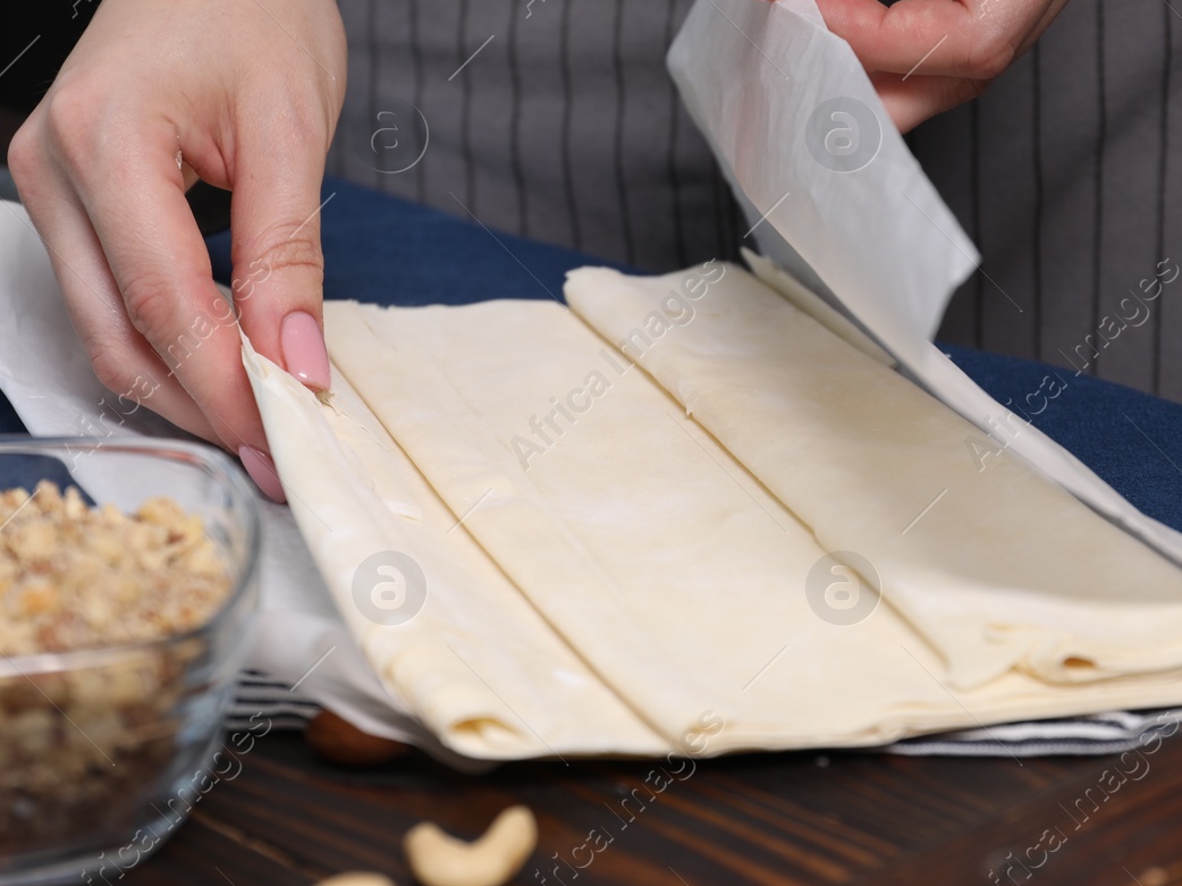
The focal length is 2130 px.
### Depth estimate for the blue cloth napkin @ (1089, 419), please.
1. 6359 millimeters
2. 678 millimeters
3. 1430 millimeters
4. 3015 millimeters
2.

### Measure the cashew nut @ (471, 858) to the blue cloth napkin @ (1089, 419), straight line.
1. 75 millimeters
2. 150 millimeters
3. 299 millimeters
3.

